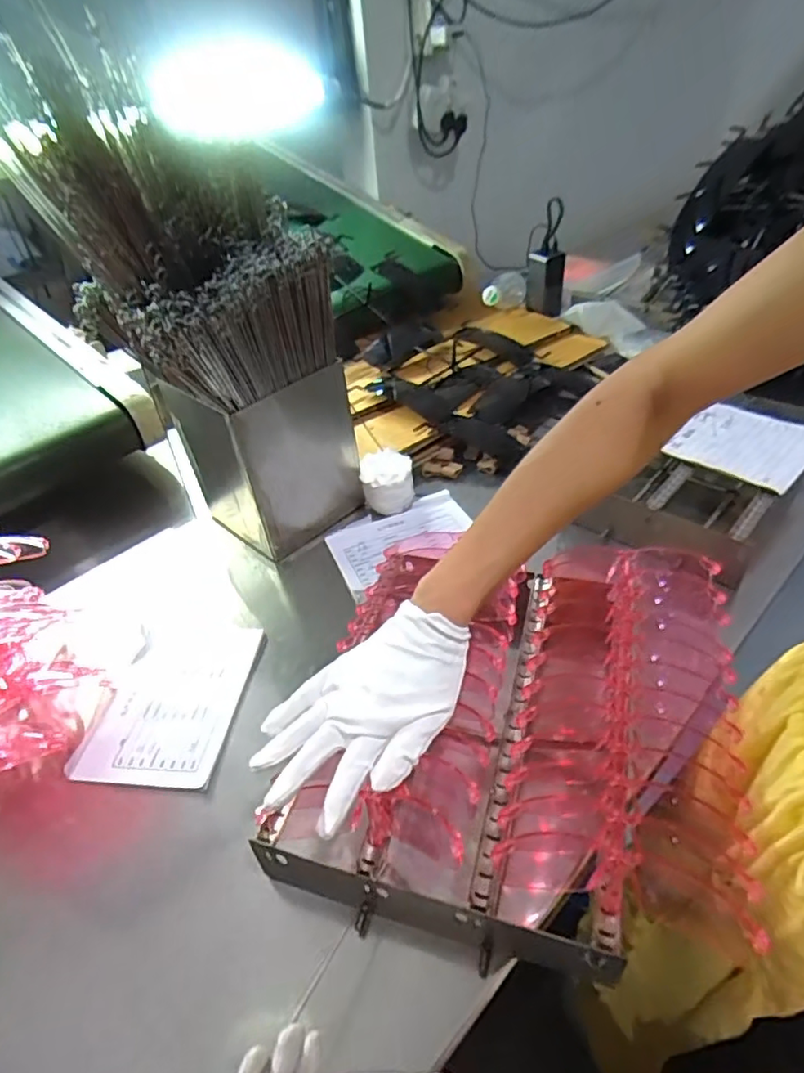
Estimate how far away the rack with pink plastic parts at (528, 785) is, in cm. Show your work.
Endpoints: (252, 839), (747, 839)
Physical span ≈ 39.4 cm
Apparent span = 747 - 252 = 495 px
Focal length ≈ 600 px
Distance = focal length × physical span / apparent span = 600 × 39.4 / 495 = 47.8 cm
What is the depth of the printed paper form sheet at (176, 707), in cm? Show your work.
Endpoints: (67, 777), (262, 629)
Physical span ≈ 24.2 cm
Apparent span = √((262 - 67)² + (777 - 629)²) = 245 px
Distance = focal length × physical span / apparent span = 600 × 24.2 / 245 = 59.3 cm
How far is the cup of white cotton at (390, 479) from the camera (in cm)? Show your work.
Endpoints: (387, 449), (387, 516)
Physical span ≈ 8.8 cm
Apparent span = 516 - 449 = 67 px
Distance = focal length × physical span / apparent span = 600 × 8.8 / 67 = 78.8 cm
